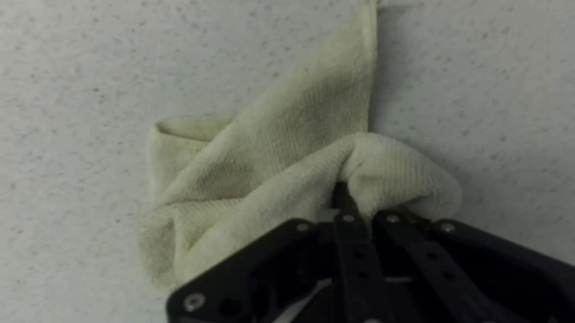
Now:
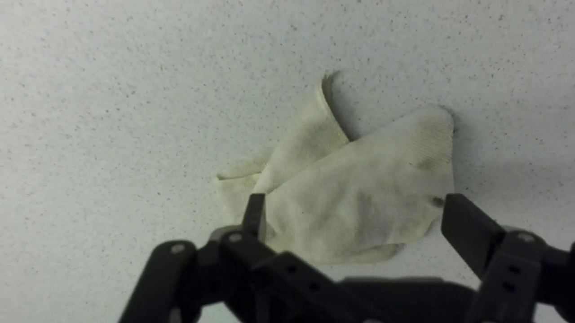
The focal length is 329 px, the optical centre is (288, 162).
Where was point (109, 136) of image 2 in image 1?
out of view
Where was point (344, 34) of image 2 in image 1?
out of view
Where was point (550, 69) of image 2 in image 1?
out of view
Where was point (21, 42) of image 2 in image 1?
out of view
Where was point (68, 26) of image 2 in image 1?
out of view
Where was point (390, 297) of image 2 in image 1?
on the gripper
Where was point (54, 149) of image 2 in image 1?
out of view
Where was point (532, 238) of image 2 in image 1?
on the gripper
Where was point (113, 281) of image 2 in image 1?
out of view
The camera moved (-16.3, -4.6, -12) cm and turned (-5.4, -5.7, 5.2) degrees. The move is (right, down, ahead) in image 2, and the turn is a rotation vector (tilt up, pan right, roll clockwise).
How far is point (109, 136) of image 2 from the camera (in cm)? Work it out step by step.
Same point in image 1: out of view, so can't triangulate
Depth ~ 27.9 cm
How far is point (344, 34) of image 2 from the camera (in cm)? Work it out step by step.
Same point in image 1: out of view, so can't triangulate
Depth ~ 24.1 cm
